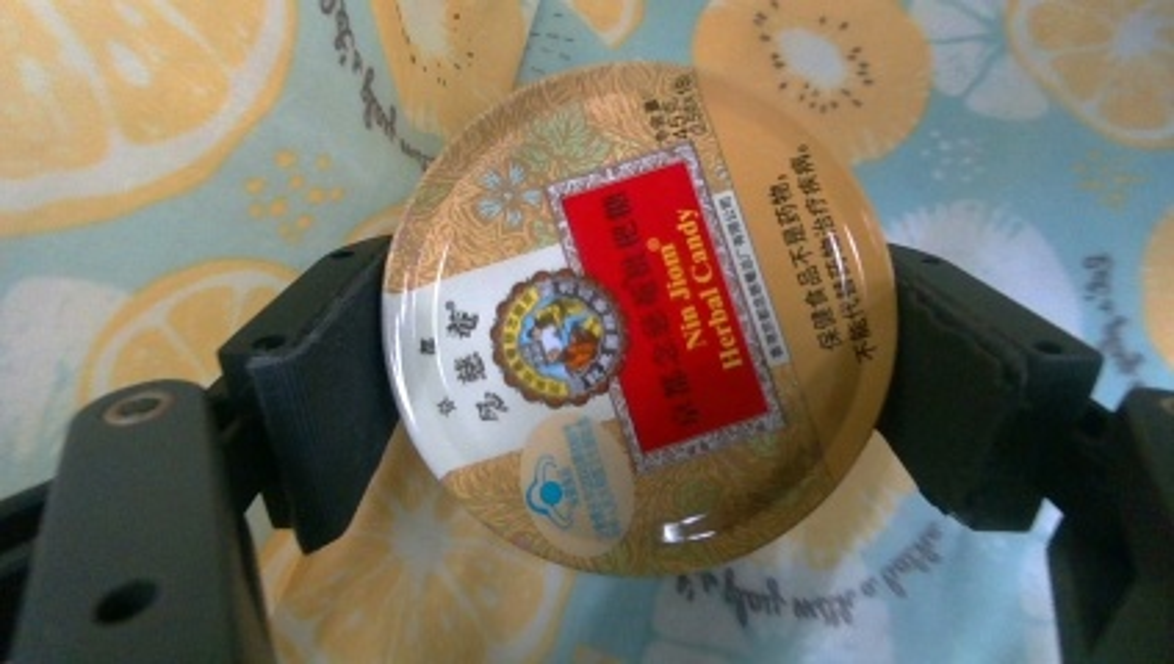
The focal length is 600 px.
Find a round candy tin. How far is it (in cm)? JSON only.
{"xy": [640, 302], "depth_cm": 7.4}
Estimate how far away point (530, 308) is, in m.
0.07
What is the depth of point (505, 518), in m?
0.07
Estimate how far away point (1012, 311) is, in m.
0.07
